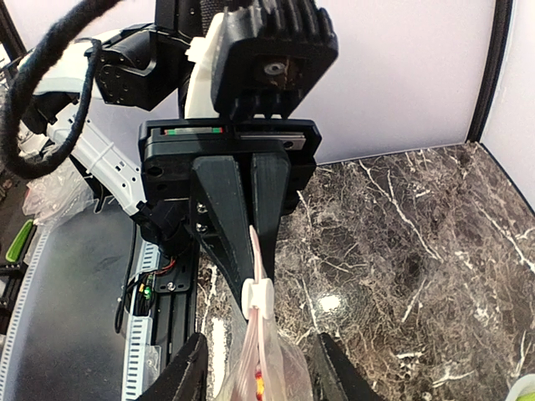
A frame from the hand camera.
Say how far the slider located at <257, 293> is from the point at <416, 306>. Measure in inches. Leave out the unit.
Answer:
14.9
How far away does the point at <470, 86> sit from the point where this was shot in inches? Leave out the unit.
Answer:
20.5
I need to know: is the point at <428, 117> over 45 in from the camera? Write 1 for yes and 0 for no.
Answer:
0
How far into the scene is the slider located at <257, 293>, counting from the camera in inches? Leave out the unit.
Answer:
4.4
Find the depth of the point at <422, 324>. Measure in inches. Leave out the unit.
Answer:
13.9
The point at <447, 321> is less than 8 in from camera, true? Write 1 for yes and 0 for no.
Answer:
0
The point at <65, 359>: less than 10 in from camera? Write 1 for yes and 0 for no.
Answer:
0
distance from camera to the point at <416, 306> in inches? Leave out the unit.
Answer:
14.8
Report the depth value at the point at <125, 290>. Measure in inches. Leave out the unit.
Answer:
18.9
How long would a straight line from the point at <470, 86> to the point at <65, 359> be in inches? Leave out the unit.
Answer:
41.7
